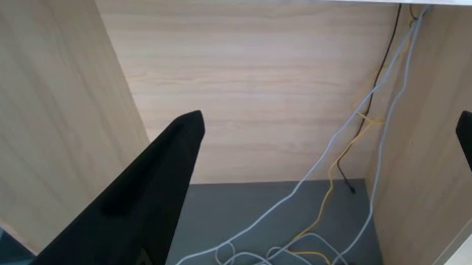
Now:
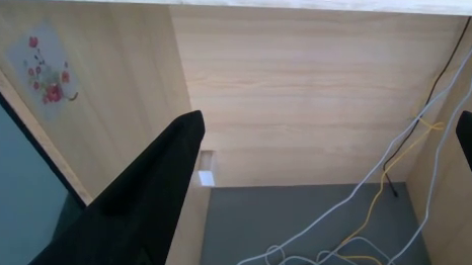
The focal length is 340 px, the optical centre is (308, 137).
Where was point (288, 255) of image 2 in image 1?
[238, 251]
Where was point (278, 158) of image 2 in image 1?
[230, 154]
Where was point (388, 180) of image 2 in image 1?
[343, 177]
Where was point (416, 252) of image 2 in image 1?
[368, 248]
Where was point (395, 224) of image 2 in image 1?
[349, 220]
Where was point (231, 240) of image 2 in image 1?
[183, 235]
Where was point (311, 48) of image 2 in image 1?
[244, 43]
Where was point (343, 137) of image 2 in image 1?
[293, 133]
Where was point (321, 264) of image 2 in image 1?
[270, 260]
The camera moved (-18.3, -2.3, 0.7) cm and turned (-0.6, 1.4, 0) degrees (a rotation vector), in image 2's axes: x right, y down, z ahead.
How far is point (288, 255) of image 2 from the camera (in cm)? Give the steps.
In image 1: (238, 251)
Lens distortion: small
Without the rotation = (238, 251) rotated by (0.6, -1.4, 0) degrees = (230, 248)
Disparity in x = 230 - 288 = -58 px
Pixels from centre = 230 - 308 = -78 px
Depth = (focal length * move right - pixels from centre * move ahead) / disparity = (340 * (-18.3) - (-78) * 0.7) / (-58) = (-6222 - (-54.6)) / (-58) = -6167.4 / (-58) = 106.3 cm
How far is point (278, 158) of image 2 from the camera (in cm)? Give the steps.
In image 1: (230, 154)
Lens distortion: small
Without the rotation = (230, 154) rotated by (0.6, -1.4, 0) degrees = (221, 151)
Disparity in x = 221 - 278 = -57 px
Pixels from centre = 221 - 308 = -87 px
Depth = (focal length * move right - pixels from centre * move ahead) / disparity = (340 * (-18.3) - (-87) * 0.7) / (-57) = (-6222 - (-60.9)) / (-57) = -6161.1 / (-57) = 108.1 cm
